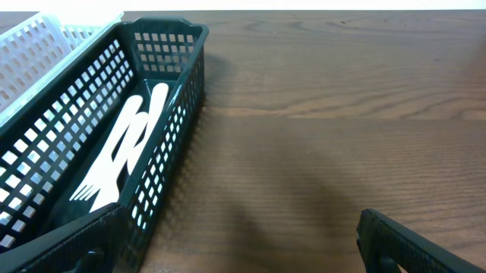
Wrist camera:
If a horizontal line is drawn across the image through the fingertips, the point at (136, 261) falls below it.
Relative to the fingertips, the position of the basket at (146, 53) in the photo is higher.
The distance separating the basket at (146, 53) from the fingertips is 31 centimetres.
